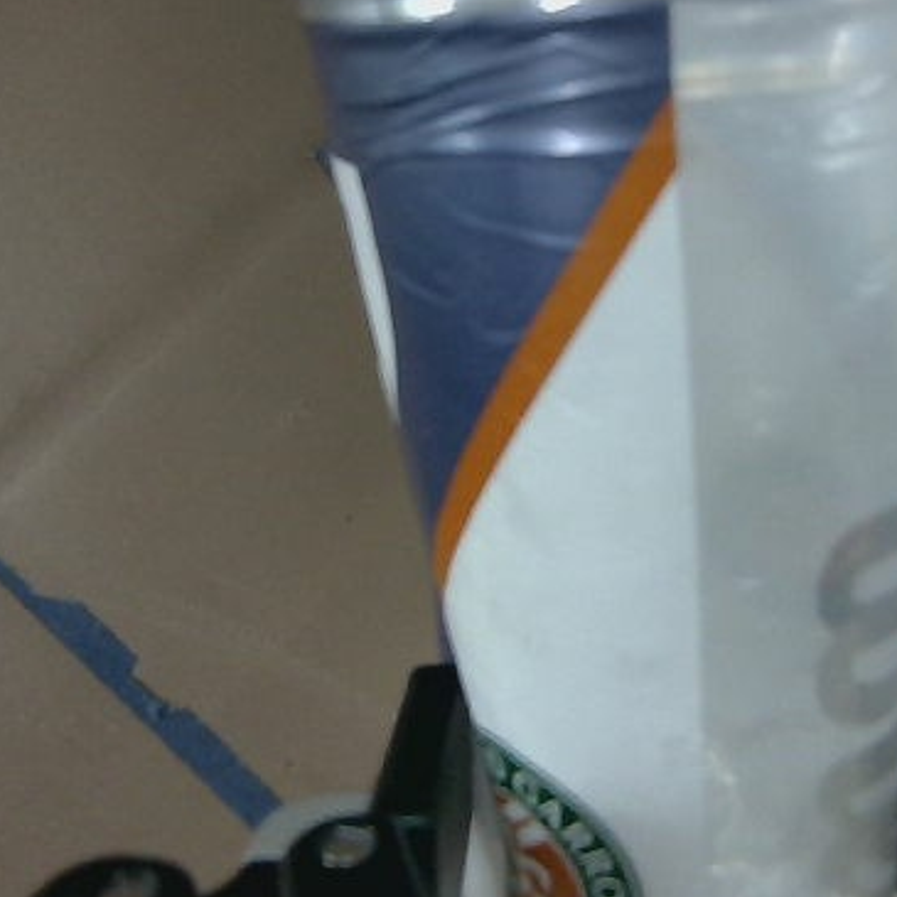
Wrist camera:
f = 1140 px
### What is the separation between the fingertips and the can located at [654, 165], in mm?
approx. 81 mm

